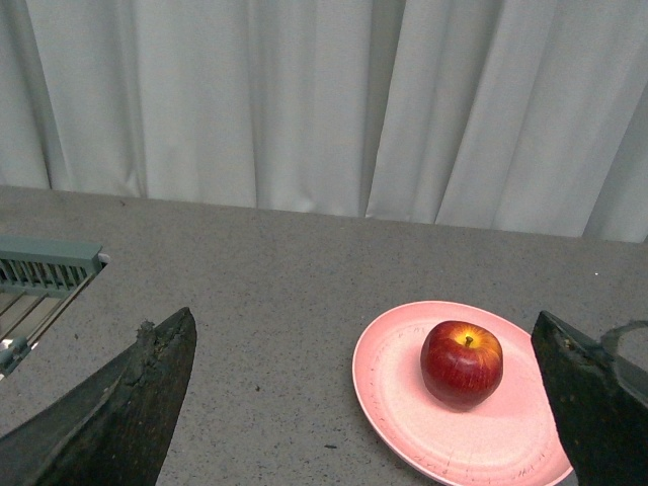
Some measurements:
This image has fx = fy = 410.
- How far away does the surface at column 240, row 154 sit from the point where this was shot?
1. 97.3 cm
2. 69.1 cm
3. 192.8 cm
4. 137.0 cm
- 2
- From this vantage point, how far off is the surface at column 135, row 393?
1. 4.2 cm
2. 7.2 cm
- 2
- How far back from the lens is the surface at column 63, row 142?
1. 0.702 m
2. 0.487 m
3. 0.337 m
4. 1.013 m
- 1
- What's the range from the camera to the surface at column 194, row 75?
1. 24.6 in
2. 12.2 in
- 1
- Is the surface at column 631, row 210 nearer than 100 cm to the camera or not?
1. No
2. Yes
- 2
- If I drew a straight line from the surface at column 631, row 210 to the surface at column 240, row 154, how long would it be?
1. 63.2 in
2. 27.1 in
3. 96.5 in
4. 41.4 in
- 2
